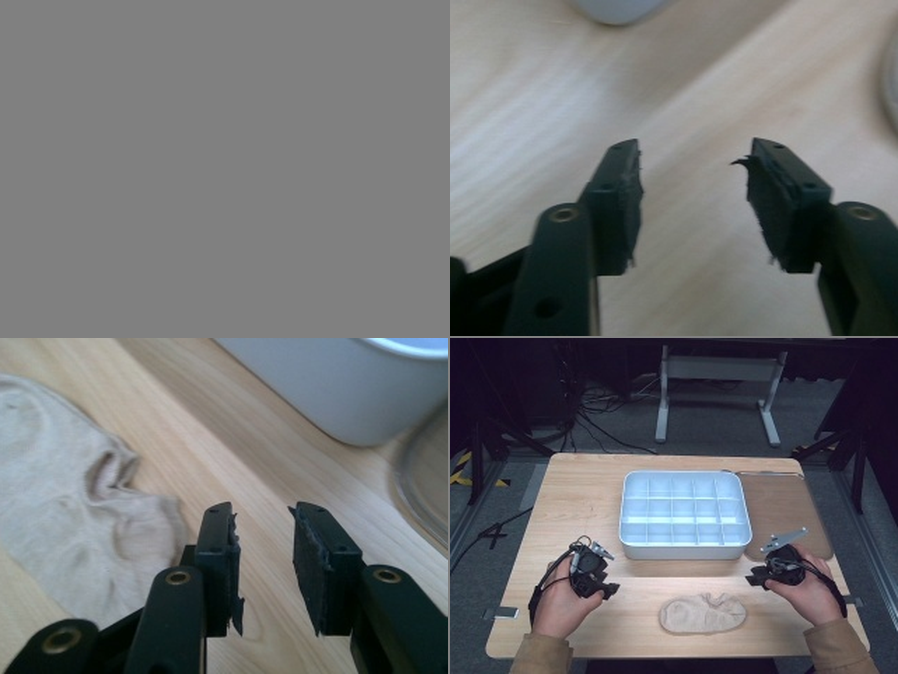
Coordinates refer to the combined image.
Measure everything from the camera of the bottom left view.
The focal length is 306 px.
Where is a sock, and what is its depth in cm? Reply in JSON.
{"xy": [61, 498], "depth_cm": 18.0}
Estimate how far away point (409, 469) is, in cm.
16.6
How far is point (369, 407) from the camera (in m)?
0.132
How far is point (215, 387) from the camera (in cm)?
18.9
